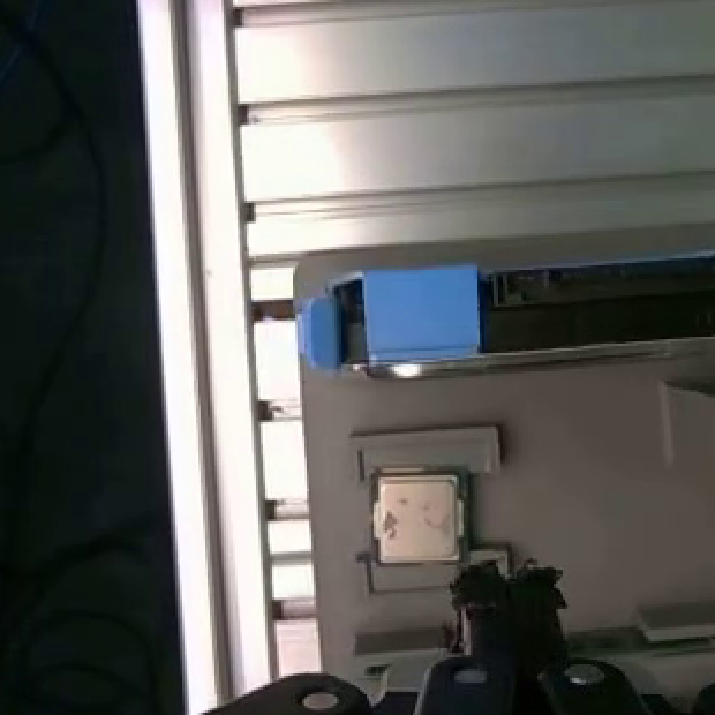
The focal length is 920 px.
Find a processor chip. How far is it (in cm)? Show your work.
Position in the image: (418, 506)
Opposite edges: (374, 517), (462, 517)
Apparent size = 462 - 374 = 88 px
Real size ≈ 3.3 cm
Distance from the camera = focal length · real size / apparent size = 920 · 3.3 / 88 = 34.5 cm
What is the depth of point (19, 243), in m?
1.167
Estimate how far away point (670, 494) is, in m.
0.360
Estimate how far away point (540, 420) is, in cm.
35.8
